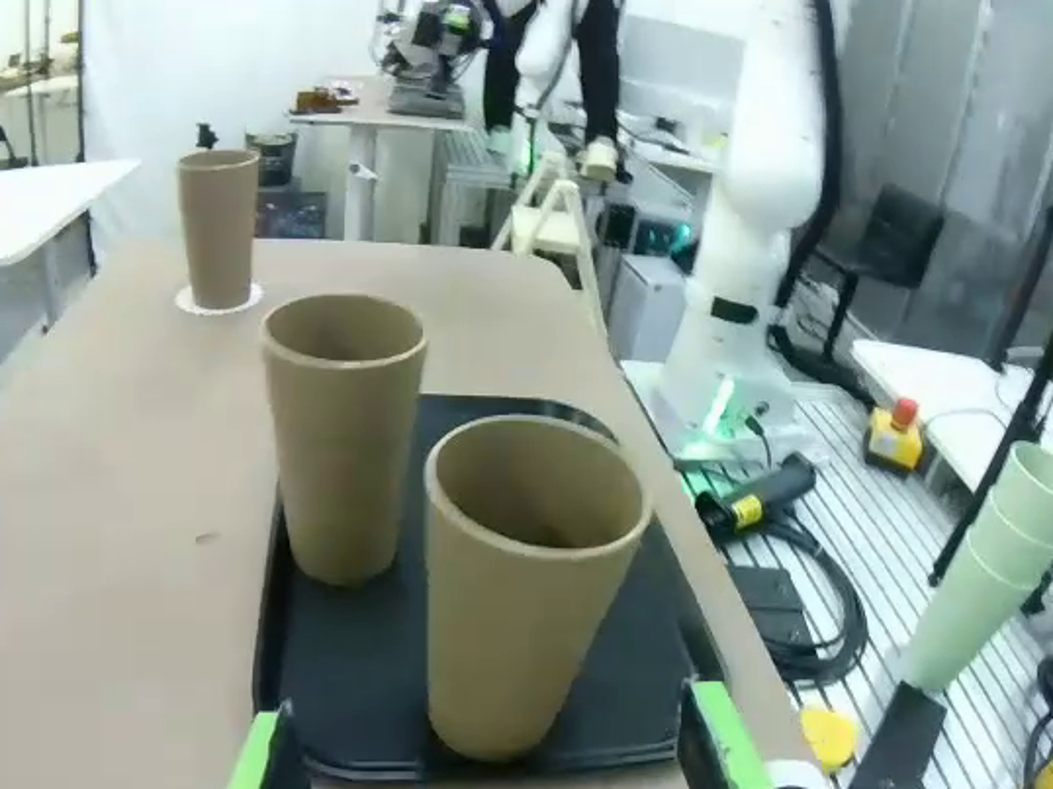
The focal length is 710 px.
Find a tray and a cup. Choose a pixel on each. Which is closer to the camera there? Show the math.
Tray: pixel (341, 652), depth ≈ 37.0 cm
Cup: pixel (537, 506), depth ≈ 30.6 cm
Depths: 30.6 < 37.0
Closer to the camera: cup
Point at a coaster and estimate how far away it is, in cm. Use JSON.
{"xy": [184, 300], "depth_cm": 71.3}
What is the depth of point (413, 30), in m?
0.760
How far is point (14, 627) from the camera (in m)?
0.343
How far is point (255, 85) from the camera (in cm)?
222.0
